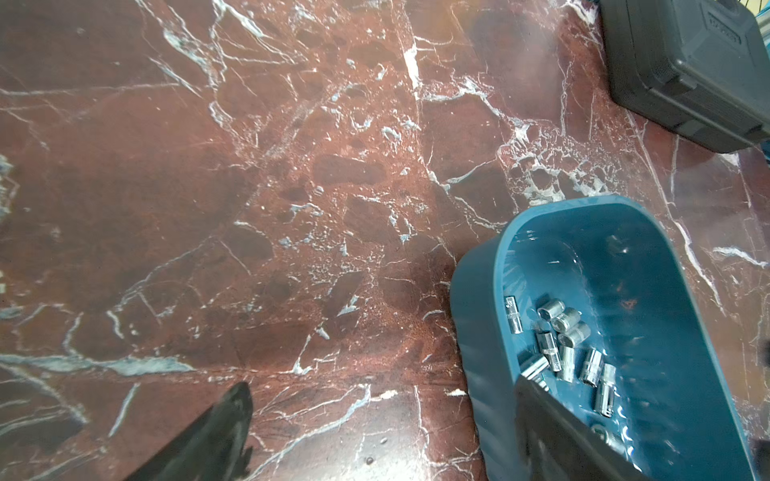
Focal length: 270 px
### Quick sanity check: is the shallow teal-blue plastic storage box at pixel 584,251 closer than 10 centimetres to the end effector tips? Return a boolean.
False

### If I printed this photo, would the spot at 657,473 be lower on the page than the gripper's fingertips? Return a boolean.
True

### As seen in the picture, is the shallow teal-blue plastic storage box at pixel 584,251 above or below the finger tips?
Above

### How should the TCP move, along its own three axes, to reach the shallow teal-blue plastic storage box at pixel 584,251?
Right: 17.6 centimetres / down: 2.8 centimetres / forward: 14.6 centimetres

